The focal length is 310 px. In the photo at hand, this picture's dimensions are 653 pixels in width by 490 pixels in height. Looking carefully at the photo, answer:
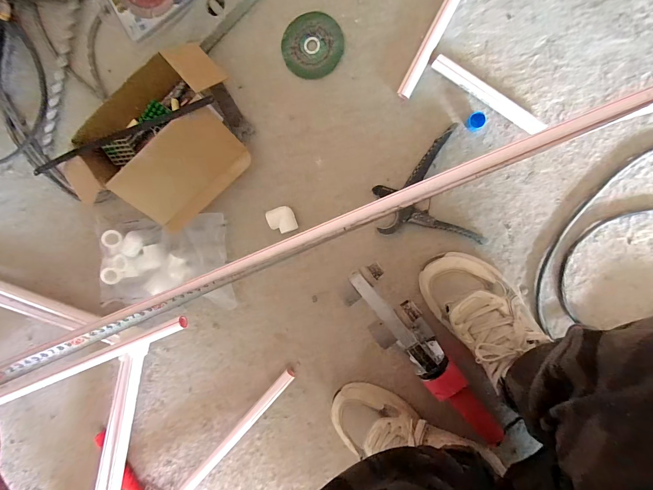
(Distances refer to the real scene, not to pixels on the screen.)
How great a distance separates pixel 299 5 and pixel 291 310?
18.98 inches

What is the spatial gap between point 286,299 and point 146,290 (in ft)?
0.773

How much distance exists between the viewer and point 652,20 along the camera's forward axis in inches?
16.62

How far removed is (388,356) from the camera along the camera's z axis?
1.721 ft

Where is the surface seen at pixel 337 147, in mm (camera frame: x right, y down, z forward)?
(17, -154, 486)

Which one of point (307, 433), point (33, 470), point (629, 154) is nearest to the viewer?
point (629, 154)

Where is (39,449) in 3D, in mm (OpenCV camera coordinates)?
(-562, 401, 604)

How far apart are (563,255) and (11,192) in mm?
949

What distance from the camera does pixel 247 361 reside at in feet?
1.782

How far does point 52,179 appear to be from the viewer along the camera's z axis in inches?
20.88

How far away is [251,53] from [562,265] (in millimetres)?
585

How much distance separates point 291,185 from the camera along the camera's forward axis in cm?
49.7

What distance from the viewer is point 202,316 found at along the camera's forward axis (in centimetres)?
53.8

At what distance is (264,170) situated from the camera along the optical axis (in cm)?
49.2

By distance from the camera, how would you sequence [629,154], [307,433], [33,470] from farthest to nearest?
[33,470], [307,433], [629,154]

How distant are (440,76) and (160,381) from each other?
0.695m

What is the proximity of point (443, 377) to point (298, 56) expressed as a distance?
20.70 inches

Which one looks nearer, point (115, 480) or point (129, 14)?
point (129, 14)

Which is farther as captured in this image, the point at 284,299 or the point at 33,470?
the point at 33,470

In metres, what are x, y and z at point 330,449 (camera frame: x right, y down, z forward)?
(0.007, 0.363, 0.548)

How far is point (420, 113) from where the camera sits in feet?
1.566

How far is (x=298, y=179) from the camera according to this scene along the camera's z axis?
0.496 m

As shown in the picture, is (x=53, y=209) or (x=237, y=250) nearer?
(x=237, y=250)
